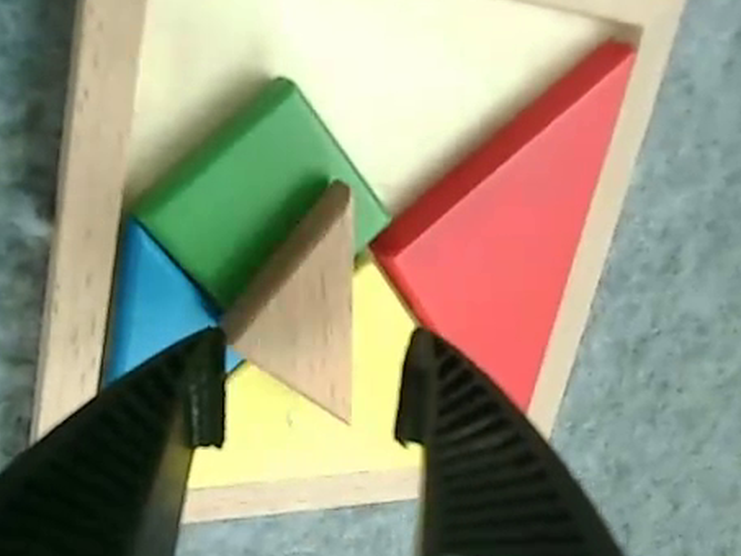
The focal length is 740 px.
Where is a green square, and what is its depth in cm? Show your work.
Pixel: (229, 205)
Edge pixels: (191, 277), (338, 146)
Size in the image = √((338 − 191)² + (277 − 146)²) = 197 px
Actual size ≈ 3.5 cm
Depth = focal length × actual size ÷ size in the image = 740 × 3.5 ÷ 197 = 13.1 cm
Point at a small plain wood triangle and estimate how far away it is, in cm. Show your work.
Pixel: (287, 324)
Edge pixels: (238, 300), (351, 301)
Size in the image = √((351 − 238)² + (301 − 300)²) = 113 px
Actual size ≈ 2.0 cm
Depth = focal length × actual size ÷ size in the image = 740 × 2.0 ÷ 113 = 13.1 cm
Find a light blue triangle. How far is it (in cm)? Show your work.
Pixel: (159, 308)
Edge pixels: (114, 301), (219, 312)
Size in the image = √((219 − 114)² + (312 − 301)²) = 106 px
Actual size ≈ 1.9 cm
Depth = focal length × actual size ÷ size in the image = 740 × 1.9 ÷ 106 = 13.3 cm
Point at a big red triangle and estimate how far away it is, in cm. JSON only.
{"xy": [480, 254], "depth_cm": 15.2}
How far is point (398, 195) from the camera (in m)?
0.149
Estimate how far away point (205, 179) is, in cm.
12.4
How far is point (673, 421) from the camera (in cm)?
22.2
